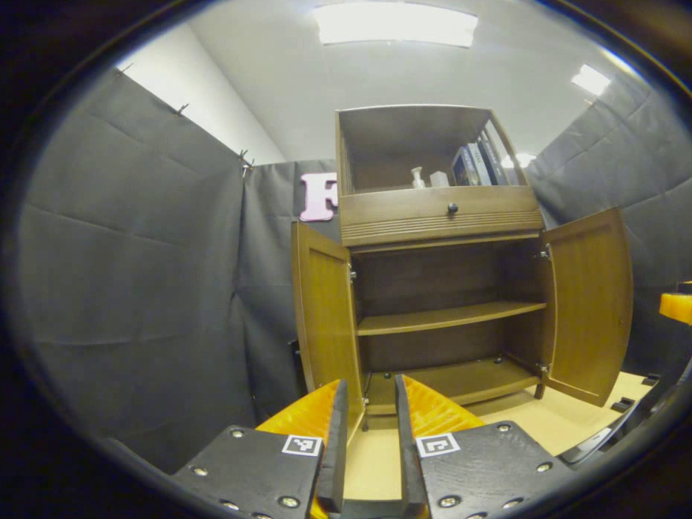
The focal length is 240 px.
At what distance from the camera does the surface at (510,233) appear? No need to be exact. 56 cm
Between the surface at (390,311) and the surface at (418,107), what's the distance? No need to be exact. 91 cm
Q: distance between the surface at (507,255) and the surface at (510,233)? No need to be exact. 24 cm
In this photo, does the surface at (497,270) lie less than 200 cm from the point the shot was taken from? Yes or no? Yes
